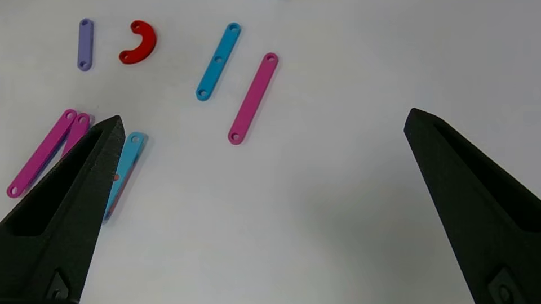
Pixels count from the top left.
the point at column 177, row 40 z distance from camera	49.2 cm
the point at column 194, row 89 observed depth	46.3 cm
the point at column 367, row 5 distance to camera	48.7 cm
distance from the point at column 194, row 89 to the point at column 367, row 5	25.2 cm
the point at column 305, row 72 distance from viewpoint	46.0 cm
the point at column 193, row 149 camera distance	43.5 cm
